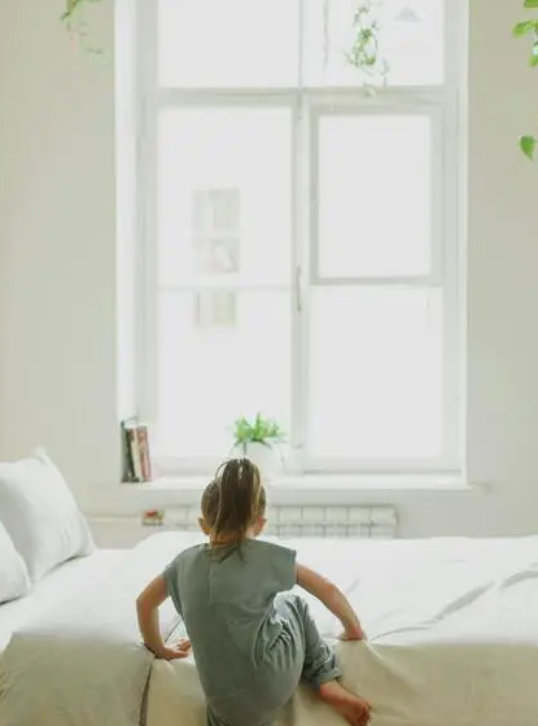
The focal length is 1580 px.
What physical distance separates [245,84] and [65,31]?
760mm

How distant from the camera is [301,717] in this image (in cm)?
338

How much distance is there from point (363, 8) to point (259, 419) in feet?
5.21

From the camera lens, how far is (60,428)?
5.94 m

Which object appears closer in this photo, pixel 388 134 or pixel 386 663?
pixel 386 663

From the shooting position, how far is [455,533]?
230 inches

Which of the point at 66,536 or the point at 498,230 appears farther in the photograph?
the point at 498,230

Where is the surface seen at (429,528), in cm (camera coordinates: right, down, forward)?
(60, 61, 587)

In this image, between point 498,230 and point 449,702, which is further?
point 498,230

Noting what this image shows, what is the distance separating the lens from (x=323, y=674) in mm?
3392

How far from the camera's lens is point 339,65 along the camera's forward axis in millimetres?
6186

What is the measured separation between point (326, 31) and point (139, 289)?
1.24m

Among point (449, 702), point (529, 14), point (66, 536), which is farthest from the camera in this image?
point (529, 14)

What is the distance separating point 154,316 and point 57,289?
18.0 inches

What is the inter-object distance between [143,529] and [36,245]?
114 cm

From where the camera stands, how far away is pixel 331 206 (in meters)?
6.19

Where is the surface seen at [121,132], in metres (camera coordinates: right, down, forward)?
(-0.57, -0.88, 6.05)

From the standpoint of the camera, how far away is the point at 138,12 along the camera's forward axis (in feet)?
20.3

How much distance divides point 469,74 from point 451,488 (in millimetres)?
1521

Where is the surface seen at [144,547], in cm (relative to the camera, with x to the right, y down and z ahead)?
(-37, 55, 472)

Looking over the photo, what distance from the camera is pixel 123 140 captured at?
20.0 ft

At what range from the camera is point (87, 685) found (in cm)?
340

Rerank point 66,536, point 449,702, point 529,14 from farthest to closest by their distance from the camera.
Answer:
point 529,14 → point 66,536 → point 449,702
